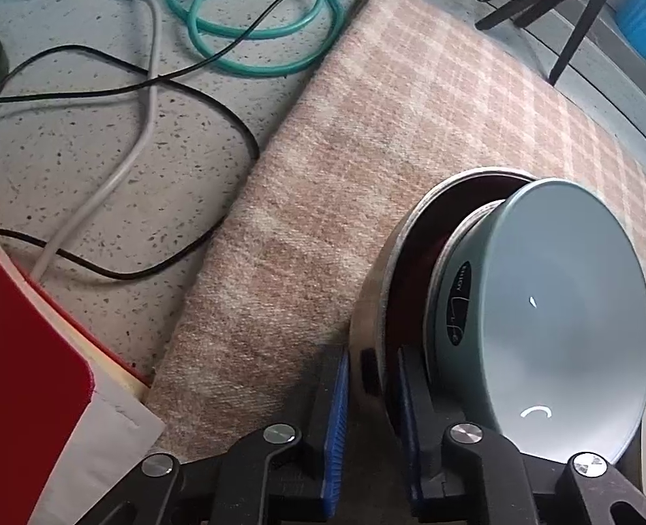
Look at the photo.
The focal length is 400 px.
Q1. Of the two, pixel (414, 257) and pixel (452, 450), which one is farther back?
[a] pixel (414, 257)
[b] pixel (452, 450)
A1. [a]

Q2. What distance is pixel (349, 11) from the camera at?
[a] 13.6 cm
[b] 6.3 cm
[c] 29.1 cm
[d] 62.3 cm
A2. [c]

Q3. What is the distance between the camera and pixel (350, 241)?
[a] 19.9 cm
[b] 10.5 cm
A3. [a]

